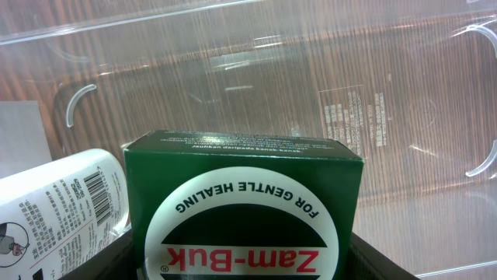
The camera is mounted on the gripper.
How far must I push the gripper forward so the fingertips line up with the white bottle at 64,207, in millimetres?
15 millimetres.
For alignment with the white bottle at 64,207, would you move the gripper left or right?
Left.
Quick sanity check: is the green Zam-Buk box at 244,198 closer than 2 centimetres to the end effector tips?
No.
